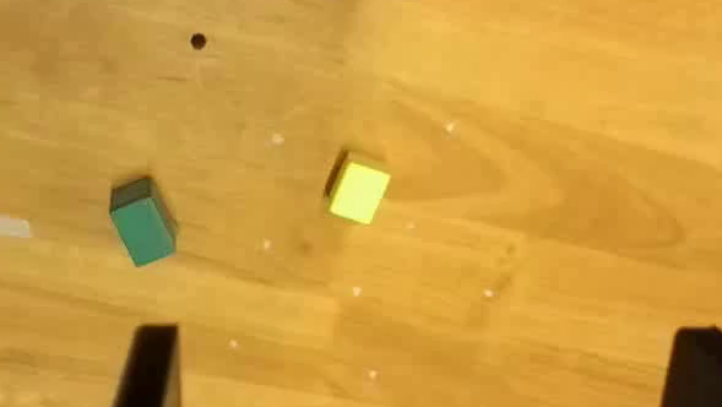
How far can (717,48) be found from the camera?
0.599 m

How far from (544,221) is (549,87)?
0.298 feet

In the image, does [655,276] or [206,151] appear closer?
[206,151]

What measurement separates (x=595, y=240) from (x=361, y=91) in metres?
0.199

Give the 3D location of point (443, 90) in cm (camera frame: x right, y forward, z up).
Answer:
(4.9, 57.2, 6.9)

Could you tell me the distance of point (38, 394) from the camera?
0.586m

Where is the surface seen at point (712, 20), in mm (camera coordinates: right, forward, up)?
(214, 592, 111)

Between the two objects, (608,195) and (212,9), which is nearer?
(212,9)

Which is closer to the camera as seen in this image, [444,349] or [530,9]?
[530,9]

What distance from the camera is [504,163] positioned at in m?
0.596

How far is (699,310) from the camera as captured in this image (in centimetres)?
67.2

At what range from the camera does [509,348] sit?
0.650 m

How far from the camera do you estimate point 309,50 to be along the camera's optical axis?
0.545 m

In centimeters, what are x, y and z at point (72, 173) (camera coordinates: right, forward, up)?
(-17.8, 54.4, 1.9)

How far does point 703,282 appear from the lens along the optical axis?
2.176ft

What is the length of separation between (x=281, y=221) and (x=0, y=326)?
19.7 centimetres

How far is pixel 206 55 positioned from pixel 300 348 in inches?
8.28

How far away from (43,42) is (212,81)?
99mm

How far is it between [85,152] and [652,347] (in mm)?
426

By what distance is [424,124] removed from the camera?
577mm

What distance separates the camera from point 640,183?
2.044 ft
